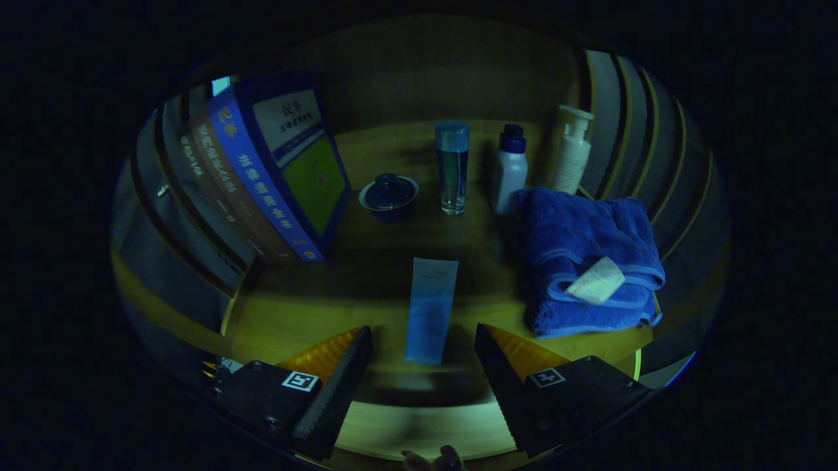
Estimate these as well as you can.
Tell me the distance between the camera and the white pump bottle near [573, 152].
Approximately 193 millimetres.
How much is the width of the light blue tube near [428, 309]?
Approximately 37 millimetres.
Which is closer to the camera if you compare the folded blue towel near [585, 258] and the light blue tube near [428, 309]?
The folded blue towel.
